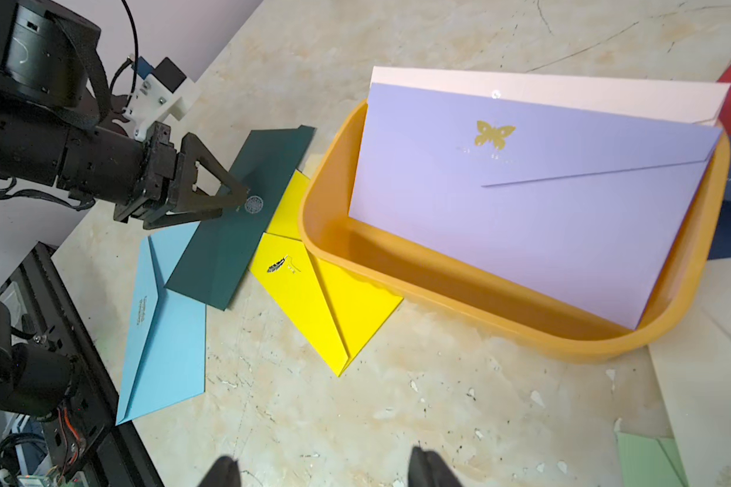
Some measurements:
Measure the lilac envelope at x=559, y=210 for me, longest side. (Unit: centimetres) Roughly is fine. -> 22
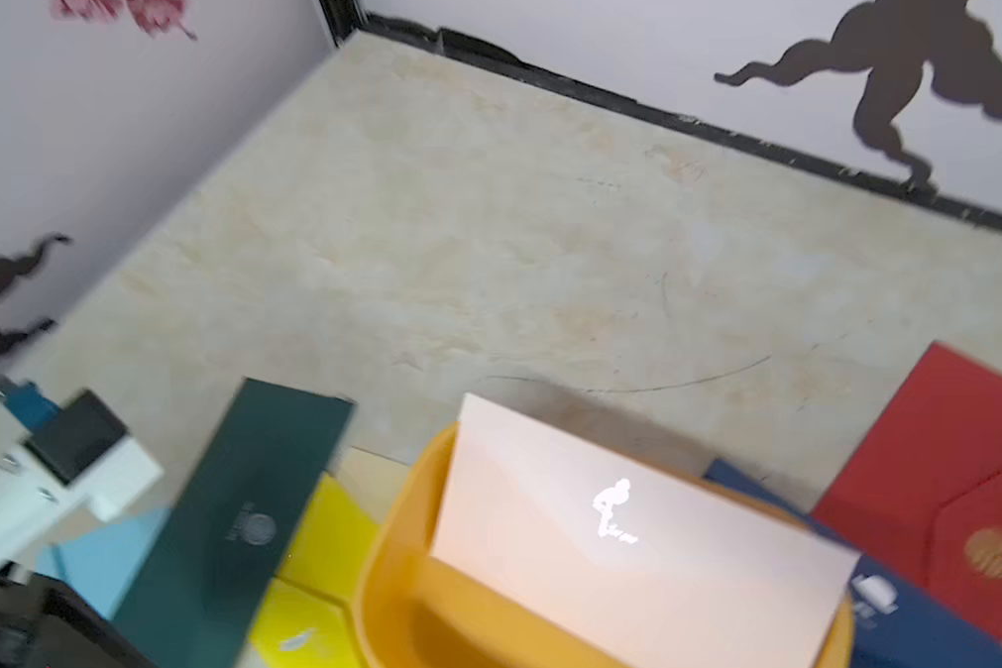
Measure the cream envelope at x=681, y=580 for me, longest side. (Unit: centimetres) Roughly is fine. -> 22
